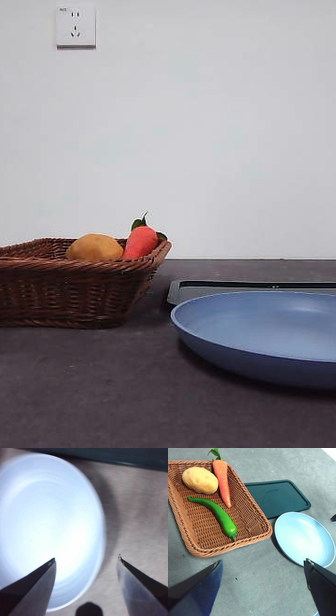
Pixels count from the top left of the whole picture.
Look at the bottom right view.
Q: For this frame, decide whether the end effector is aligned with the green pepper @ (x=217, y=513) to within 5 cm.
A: no
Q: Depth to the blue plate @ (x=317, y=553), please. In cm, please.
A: 47.9
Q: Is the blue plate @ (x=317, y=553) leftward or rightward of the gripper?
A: right
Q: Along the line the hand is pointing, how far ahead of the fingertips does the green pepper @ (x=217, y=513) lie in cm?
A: 27.8
